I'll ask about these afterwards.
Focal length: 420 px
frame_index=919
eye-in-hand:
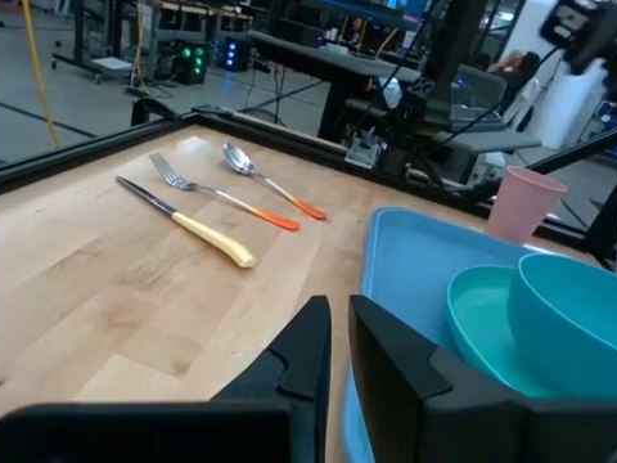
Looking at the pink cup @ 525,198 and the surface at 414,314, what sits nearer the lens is the surface at 414,314.
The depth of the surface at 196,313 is 13.4 inches.
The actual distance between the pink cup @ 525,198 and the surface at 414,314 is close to 13.4 inches.
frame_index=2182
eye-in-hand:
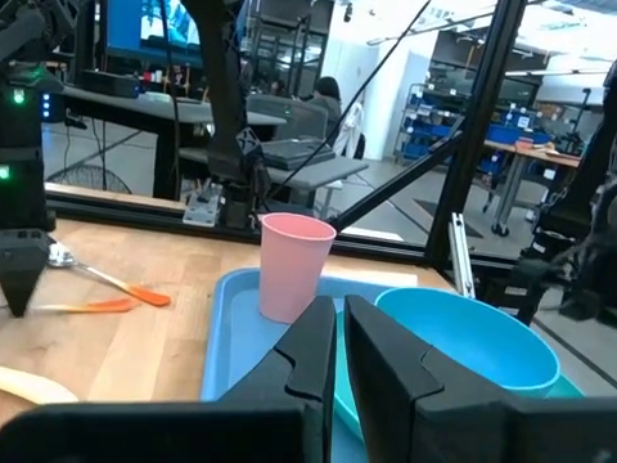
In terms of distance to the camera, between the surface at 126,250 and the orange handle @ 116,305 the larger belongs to the surface at 126,250.
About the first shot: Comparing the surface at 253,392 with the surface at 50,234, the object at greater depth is the surface at 50,234.
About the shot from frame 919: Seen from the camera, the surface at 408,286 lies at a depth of 18.5 inches.
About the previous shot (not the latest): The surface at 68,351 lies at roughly 10.7 inches from the camera.
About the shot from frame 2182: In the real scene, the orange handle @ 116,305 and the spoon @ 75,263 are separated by 4.4 inches, point to point.
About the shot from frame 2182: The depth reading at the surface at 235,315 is 18.8 inches.
